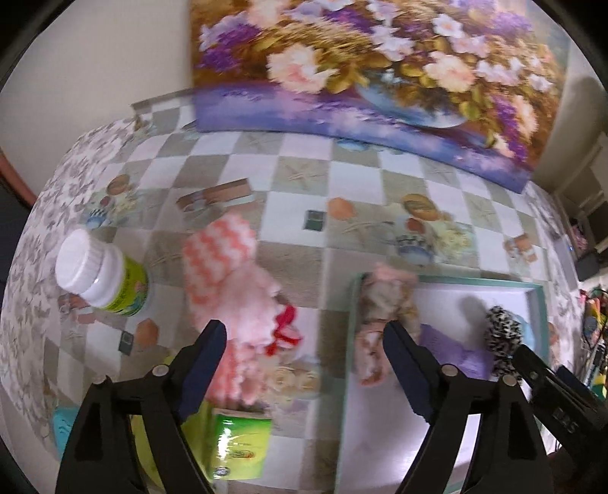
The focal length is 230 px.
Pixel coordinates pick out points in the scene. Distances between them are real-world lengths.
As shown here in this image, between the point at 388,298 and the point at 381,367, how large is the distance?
2.15 inches

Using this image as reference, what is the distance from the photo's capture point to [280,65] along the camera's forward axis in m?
0.22

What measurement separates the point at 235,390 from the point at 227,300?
0.08 meters

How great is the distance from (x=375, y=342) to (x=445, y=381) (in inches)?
4.24

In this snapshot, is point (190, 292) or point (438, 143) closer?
point (190, 292)

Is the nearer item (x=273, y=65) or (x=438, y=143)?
(x=273, y=65)

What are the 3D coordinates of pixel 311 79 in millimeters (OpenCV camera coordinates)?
(11, -233, 232)

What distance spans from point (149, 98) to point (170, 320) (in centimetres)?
39.2

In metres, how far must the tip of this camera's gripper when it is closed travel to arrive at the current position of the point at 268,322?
0.05

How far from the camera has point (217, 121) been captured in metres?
0.28

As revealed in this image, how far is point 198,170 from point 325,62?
0.22 metres

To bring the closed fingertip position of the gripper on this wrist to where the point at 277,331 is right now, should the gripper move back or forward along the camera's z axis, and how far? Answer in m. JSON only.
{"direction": "forward", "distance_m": 0.045}

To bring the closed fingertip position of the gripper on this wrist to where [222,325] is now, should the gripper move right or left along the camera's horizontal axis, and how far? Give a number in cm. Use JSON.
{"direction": "left", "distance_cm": 3.8}

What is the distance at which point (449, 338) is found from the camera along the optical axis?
0.19 m

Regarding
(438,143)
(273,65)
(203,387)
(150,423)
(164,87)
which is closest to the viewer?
(150,423)

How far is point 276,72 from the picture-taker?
0.23 metres

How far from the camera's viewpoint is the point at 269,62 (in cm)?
21.6

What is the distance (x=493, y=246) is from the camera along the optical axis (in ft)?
0.79

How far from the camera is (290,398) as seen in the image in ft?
0.58

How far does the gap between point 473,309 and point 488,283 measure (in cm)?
3.4

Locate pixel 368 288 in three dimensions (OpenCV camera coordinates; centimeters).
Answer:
(5.3, 2.3, 18.4)

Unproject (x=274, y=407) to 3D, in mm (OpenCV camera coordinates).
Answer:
(-25, 127, 173)

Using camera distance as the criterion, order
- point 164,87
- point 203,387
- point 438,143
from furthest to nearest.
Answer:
point 164,87
point 438,143
point 203,387

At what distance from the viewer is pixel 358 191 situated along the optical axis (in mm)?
259

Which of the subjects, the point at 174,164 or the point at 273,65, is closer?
the point at 273,65

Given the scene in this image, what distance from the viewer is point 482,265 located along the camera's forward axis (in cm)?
23.0

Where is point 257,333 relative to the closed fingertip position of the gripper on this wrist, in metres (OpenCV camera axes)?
(-0.034, 0.019, 0.035)
